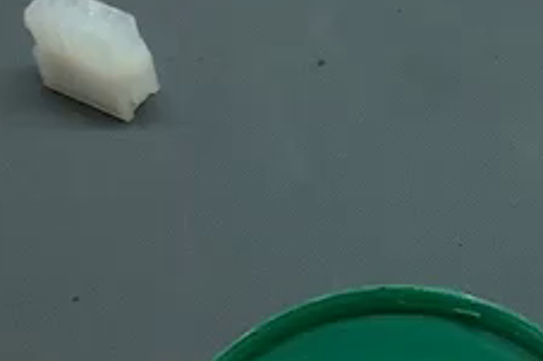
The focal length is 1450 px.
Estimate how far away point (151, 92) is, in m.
0.331
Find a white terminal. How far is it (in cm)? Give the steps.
Pixel: (92, 53)
Opposite edges: (24, 23), (156, 79)
Span in the image = √((156 - 24)² + (79 - 23)²) = 143 px
True span ≈ 3.2 cm
Depth = focal length × true span / span in the image = 1450 × 3.2 / 143 = 32.4 cm
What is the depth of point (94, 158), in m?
0.320
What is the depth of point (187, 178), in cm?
31.6
